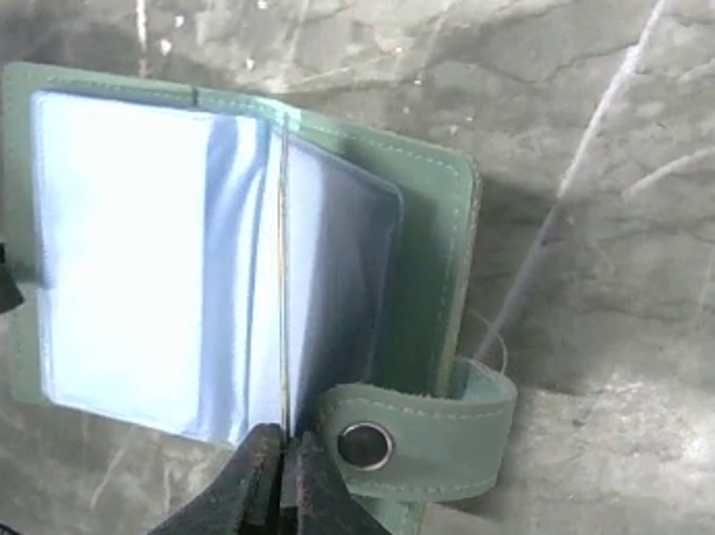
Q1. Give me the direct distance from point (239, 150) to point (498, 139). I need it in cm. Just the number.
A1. 6.4

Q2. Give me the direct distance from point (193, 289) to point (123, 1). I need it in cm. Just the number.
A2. 8.6

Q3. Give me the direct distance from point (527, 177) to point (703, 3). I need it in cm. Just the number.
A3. 4.6

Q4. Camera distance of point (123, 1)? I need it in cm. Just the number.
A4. 23.5

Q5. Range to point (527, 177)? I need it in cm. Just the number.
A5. 17.9

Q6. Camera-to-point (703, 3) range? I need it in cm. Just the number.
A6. 15.5

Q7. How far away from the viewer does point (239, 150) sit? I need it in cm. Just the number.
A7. 20.3

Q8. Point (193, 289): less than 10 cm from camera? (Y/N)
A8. N

